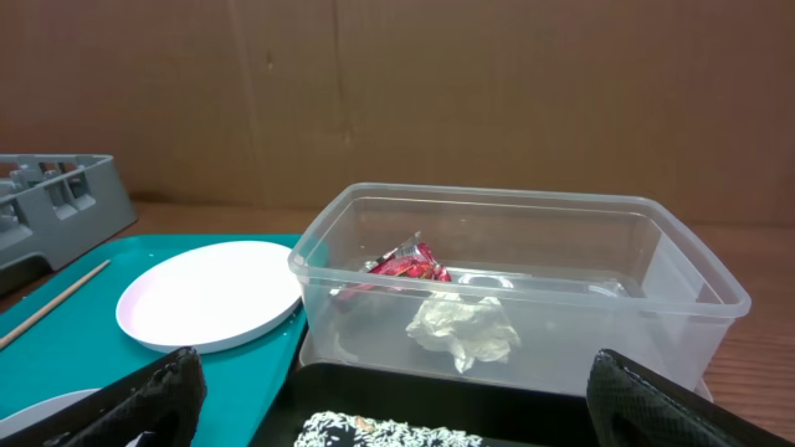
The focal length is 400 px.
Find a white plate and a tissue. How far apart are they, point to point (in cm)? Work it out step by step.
White plate: pixel (216, 296), depth ≈ 42.9 cm
Tissue: pixel (462, 328), depth ≈ 29.6 cm
Offset in the image plane ≈ 24.0 cm
Depth offset = 42.9 - 29.6 = 13.3 cm
Distance = √(offset in the image plane² + depth offset²) = √(24.0² + 13.3²) = 27.4 cm
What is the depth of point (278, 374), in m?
0.329
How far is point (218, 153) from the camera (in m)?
0.644
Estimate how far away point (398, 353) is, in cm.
32.0
